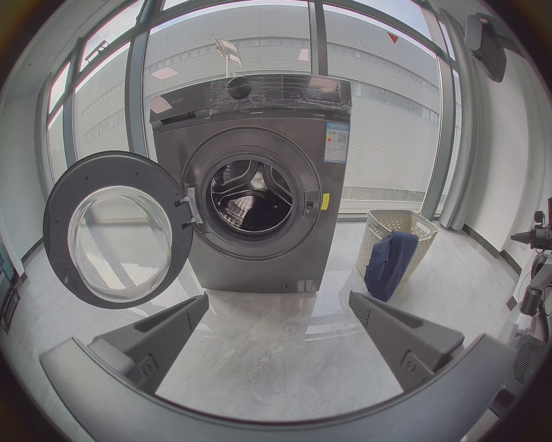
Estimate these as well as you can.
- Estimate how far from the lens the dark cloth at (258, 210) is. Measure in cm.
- approx. 76.5 cm
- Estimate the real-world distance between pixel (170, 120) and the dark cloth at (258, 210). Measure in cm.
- approx. 54.5 cm
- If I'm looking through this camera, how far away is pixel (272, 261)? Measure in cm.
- approx. 56.6 cm
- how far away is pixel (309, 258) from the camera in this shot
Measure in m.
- approx. 0.560 m
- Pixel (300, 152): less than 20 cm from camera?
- no
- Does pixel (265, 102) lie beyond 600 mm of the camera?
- no
